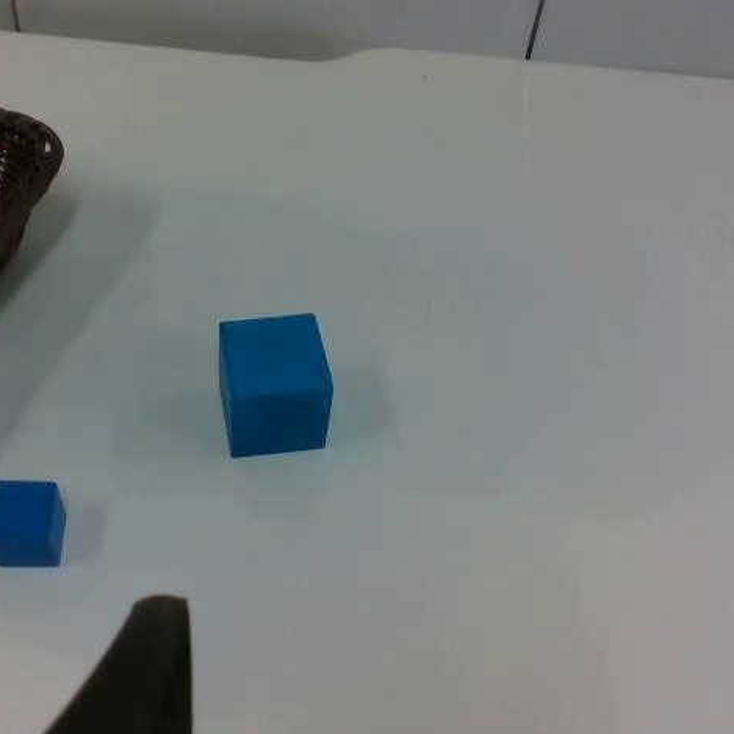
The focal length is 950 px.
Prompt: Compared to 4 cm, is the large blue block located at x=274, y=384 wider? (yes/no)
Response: yes

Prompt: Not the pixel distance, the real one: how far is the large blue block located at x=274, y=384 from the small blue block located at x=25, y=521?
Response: 13.0 cm

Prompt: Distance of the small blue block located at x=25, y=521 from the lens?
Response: 42.5 cm

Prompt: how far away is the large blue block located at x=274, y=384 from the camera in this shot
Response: 44.9 cm

